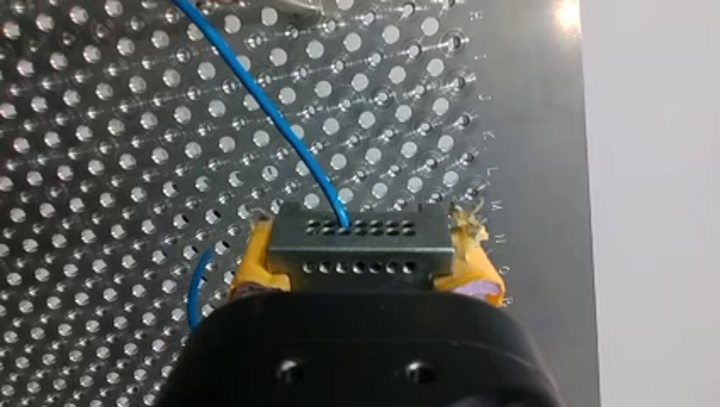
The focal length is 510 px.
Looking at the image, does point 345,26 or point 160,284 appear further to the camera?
point 160,284

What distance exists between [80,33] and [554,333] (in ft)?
1.089

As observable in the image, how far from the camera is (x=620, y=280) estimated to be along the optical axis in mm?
335

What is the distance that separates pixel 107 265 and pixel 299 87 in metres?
0.161

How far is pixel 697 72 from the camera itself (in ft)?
0.965

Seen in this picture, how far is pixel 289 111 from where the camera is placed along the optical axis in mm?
298

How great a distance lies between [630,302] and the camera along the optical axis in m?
0.339

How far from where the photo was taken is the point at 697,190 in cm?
31.6

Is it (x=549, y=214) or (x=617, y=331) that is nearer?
(x=549, y=214)

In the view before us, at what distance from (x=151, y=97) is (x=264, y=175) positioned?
0.242ft

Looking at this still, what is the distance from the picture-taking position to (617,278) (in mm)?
334

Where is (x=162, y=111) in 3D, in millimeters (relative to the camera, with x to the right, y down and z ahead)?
(-112, -60, 287)

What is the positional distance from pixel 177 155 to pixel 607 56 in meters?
0.252

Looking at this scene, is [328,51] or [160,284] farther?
[160,284]

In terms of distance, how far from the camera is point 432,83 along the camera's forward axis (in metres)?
0.292

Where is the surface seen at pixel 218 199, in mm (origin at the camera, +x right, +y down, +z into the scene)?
(-85, -11, 303)

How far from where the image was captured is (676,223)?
12.67 inches

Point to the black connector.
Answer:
[357, 243]

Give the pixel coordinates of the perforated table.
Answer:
(102, 170)

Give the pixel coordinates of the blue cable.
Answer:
(255, 83)
